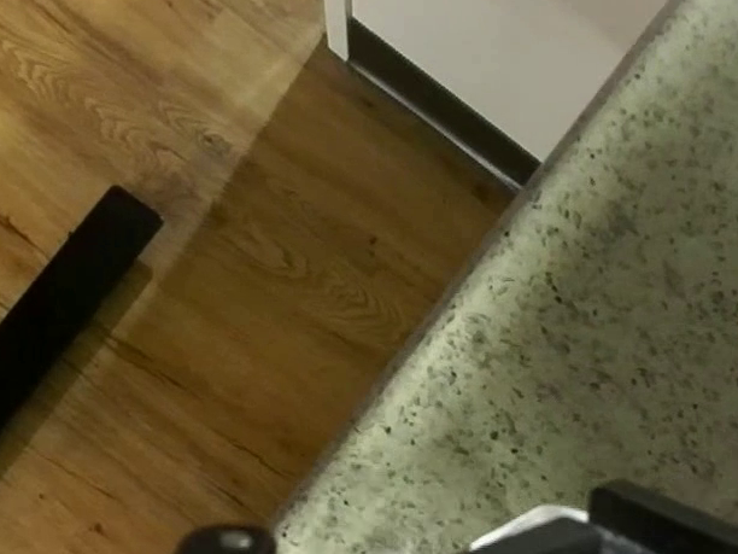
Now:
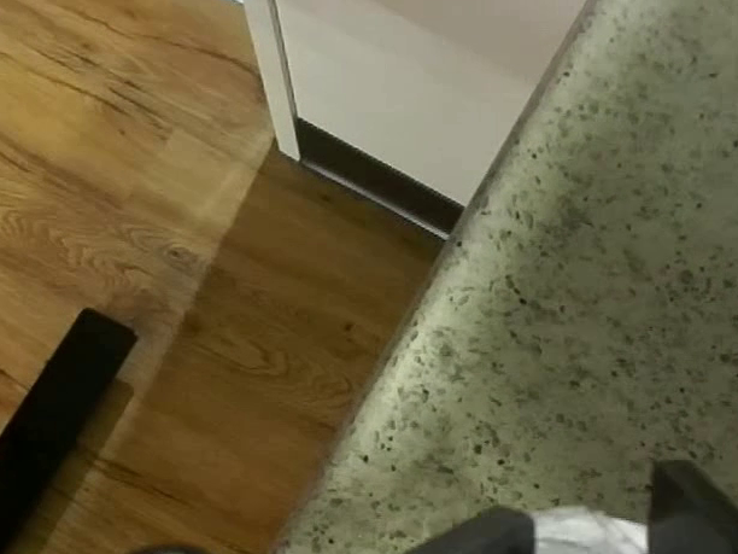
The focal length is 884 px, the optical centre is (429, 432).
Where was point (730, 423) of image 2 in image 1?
[735, 443]
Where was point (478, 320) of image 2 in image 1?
[512, 312]
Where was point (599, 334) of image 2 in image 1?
[626, 342]
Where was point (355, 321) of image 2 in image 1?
[380, 236]
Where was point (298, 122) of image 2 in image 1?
[351, 22]
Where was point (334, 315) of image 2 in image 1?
[361, 227]
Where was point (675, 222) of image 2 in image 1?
[717, 242]
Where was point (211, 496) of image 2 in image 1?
[217, 390]
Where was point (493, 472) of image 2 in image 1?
[506, 459]
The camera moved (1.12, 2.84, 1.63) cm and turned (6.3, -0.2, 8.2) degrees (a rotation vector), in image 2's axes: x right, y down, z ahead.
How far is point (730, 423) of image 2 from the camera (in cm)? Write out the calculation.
Same point in image 1: (735, 443)
Lens distortion: small
Without the rotation = (735, 443) rotated by (-6.3, 0.2, -8.2) degrees = (745, 496)
Parallax in y = 496 - 423 = 73 px
Pixels from centre = 496 - 432 = 64 px
Depth = (focal length * move down - pixels from centre * move ahead) / parallax = (884 * 2.84 - 64 * 1.63) / 73 = (2510.56 - 104.32) / 73 = 2406.24 / 73 = 33.0 cm
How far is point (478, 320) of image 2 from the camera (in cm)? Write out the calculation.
Same point in image 1: (512, 312)
Lens distortion: small
Without the rotation = (512, 312) rotated by (-6.3, 0.2, -8.2) degrees = (503, 399)
Parallax in y = 399 - 320 = 79 px
Pixels from centre = 399 - 432 = -33 px
Depth = (focal length * move down - pixels from centre * move ahead) / parallax = (884 * 2.84 - (-33) * 1.63) / 79 = (2510.56 - (-53.79)) / 79 = 2564.35 / 79 = 32.5 cm
